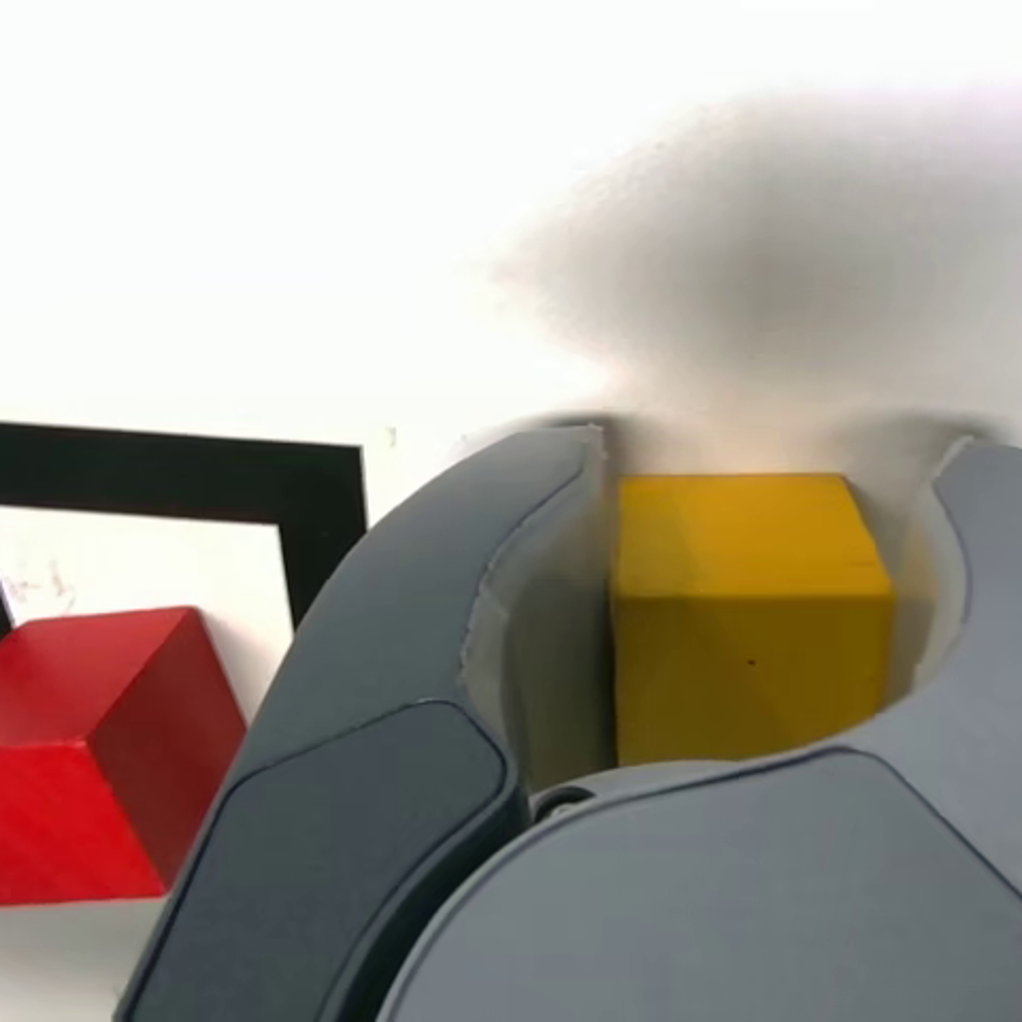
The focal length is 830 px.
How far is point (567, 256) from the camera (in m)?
0.14
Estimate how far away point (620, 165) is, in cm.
12.8
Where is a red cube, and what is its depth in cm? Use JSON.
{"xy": [75, 756], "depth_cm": 13.8}
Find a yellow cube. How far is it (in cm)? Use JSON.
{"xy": [752, 586], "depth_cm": 12.1}
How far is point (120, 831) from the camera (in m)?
0.15
